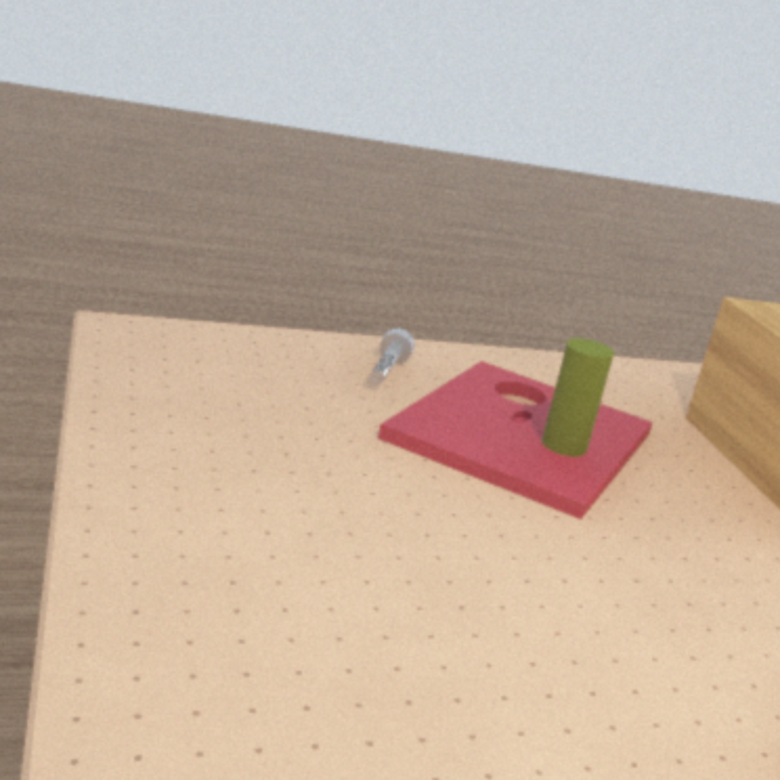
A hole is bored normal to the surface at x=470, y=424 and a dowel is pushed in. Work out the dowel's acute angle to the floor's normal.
0 deg
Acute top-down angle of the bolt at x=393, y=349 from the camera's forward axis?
8 deg
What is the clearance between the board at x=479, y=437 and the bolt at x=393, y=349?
0.9 in
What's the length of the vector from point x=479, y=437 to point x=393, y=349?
3.8 in
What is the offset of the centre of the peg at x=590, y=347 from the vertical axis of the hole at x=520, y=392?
2.4 in
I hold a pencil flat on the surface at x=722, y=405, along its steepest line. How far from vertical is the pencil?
0 deg
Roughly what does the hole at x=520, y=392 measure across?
1.1 in
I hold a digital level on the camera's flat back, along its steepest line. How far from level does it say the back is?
67 deg
